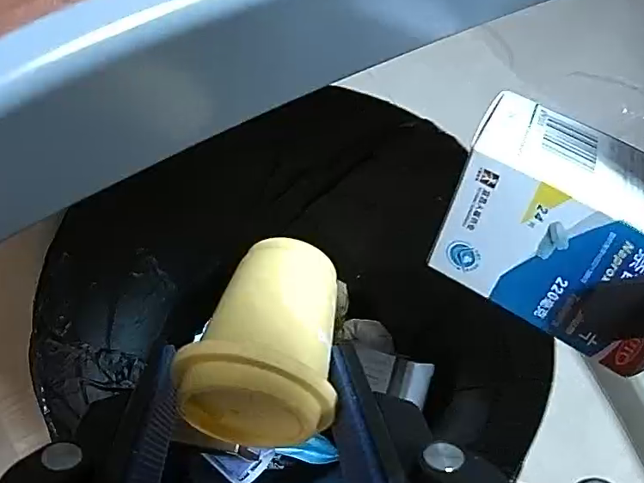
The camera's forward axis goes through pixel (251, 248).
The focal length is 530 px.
Q1. where is the small yellow bottle relative to the camera? answer as x, y, z in metres, using x right, y down, z forward.
A1. 0.004, 0.021, 0.104

